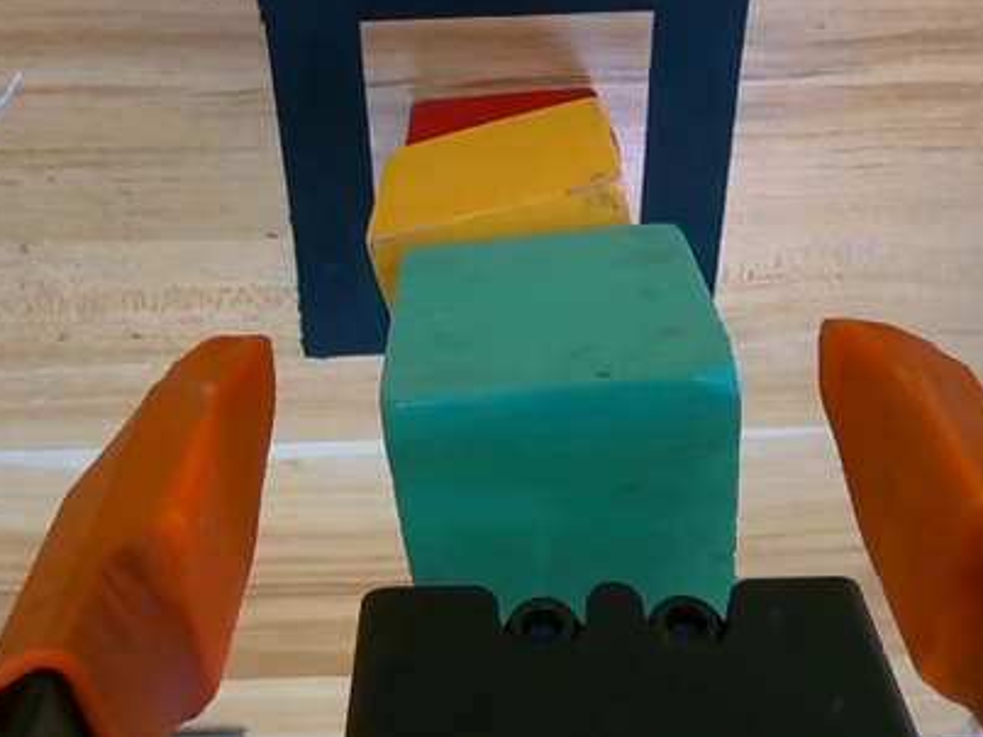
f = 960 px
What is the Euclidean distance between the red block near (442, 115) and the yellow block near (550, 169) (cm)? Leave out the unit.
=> 6.6
